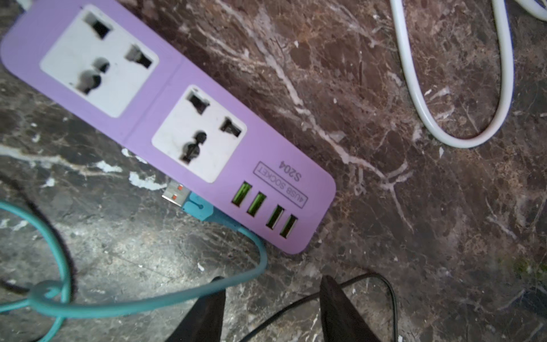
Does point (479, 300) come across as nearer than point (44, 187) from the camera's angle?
No

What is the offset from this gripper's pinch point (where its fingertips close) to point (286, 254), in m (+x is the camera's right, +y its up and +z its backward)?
(0.011, -0.003, -0.044)

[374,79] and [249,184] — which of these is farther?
[374,79]

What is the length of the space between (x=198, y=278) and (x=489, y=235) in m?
0.270

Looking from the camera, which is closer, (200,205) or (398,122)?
(200,205)

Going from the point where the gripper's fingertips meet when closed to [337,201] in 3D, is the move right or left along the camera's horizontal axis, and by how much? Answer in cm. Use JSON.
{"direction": "right", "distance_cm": 5.1}

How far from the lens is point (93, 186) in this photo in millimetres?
111

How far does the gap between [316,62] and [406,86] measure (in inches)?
3.26

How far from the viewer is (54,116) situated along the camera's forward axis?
0.105m

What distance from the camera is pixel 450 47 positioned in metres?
0.169

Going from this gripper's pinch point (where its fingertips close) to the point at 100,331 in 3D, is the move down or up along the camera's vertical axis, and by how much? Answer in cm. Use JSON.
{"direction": "down", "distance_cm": 3.6}

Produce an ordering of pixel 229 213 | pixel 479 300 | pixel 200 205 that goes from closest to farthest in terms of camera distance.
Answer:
pixel 229 213 < pixel 200 205 < pixel 479 300

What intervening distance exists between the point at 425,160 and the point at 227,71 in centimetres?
17.6

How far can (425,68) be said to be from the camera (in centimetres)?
16.3

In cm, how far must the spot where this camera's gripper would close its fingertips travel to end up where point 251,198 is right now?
4.2

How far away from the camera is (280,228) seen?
0.345 ft

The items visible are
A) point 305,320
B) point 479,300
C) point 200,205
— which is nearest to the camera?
point 200,205

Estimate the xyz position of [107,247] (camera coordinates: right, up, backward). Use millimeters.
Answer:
(-97, -39, -113)

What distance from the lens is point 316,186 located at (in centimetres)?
11.0

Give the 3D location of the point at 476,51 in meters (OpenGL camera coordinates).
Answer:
(0.189, 0.107, -0.176)

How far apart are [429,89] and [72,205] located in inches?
10.61

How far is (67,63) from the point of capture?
3.20 inches

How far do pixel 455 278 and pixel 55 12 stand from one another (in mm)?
319

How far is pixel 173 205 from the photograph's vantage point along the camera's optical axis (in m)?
0.121

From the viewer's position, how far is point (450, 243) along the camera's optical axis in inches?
6.93

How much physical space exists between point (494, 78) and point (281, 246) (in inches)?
9.92

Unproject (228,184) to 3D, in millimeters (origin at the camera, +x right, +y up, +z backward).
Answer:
(-22, -4, -98)
